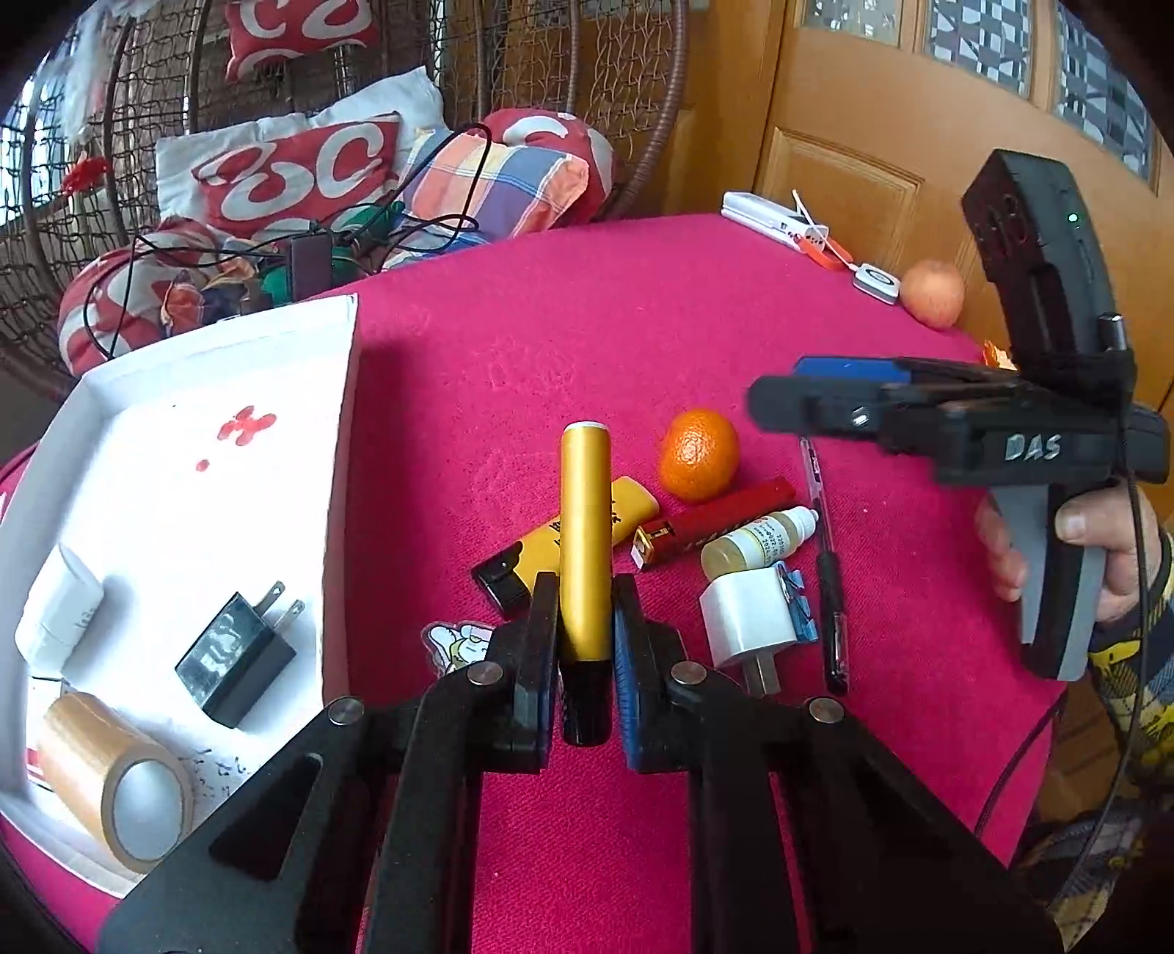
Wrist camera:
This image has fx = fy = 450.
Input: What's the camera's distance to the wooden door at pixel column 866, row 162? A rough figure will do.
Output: ~40cm
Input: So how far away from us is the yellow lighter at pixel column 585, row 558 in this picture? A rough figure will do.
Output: ~10cm
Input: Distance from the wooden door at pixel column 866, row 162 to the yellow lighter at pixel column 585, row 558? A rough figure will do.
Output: ~66cm
